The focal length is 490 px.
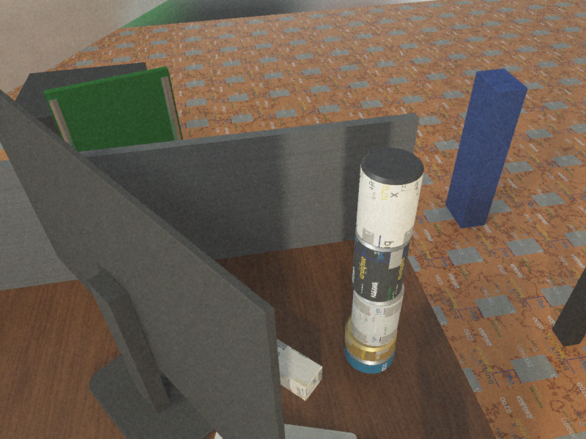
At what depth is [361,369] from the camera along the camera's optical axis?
0.806m

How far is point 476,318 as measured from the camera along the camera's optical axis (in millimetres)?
1916

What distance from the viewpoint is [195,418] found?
2.474 ft

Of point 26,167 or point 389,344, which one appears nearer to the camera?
point 26,167

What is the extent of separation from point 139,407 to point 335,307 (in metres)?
0.379

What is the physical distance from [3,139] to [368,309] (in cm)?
57.7

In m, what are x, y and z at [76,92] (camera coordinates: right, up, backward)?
(-0.739, 0.434, -1.661)

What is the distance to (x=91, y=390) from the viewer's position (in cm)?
79.4

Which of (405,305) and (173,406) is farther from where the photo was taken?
(405,305)

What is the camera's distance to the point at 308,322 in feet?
2.938

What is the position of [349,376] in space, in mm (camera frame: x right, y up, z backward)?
(93, -262, -811)

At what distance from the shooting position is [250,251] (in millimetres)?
1024

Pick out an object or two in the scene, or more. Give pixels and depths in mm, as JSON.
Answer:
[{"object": "can", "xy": [378, 270], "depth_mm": 651}, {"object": "monitor", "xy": [151, 301], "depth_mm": 532}]

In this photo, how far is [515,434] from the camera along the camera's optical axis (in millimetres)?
1573

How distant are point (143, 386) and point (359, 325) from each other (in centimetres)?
33.7

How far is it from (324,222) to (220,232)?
0.214 metres

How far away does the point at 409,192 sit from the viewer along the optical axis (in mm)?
565

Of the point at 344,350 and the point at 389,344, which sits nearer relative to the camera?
the point at 389,344
